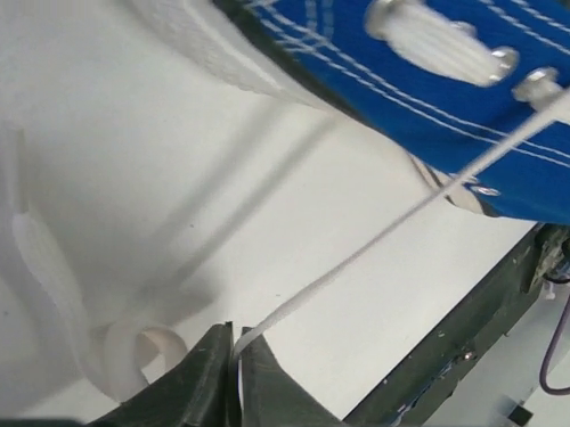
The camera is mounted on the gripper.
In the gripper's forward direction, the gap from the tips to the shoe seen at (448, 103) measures 1.6 centimetres.
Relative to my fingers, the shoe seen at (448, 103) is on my right.
